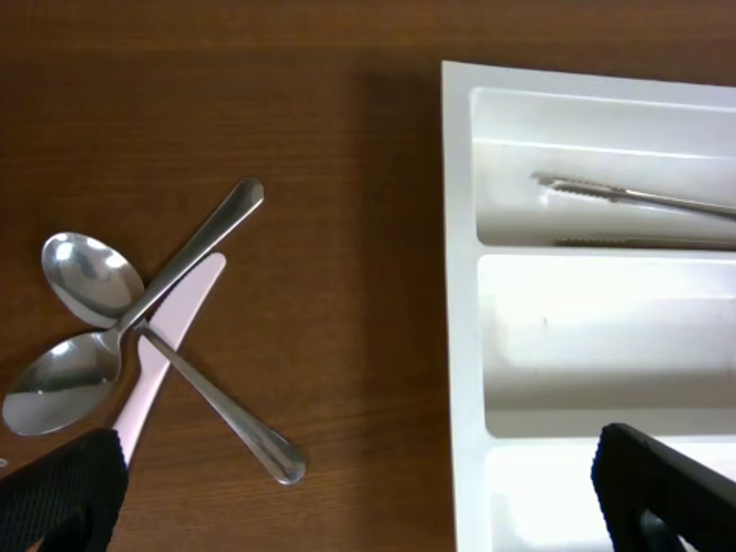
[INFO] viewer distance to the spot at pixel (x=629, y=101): 0.30 meters
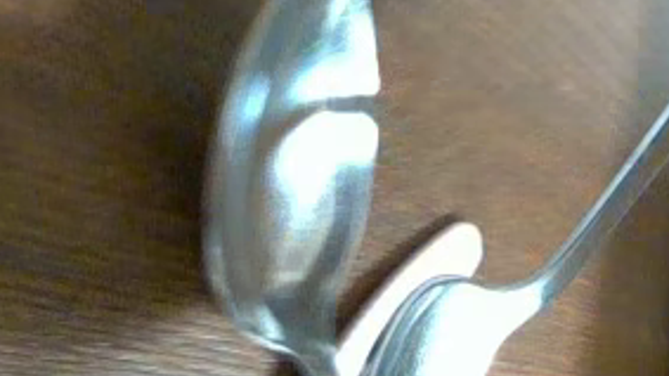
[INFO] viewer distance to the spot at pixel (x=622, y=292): 0.24 meters
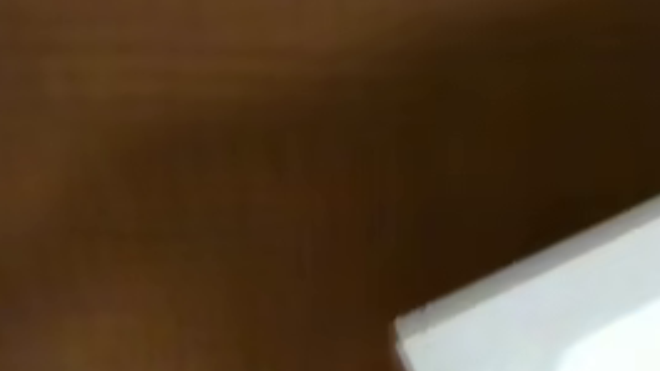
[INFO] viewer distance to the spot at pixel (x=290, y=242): 0.16 meters
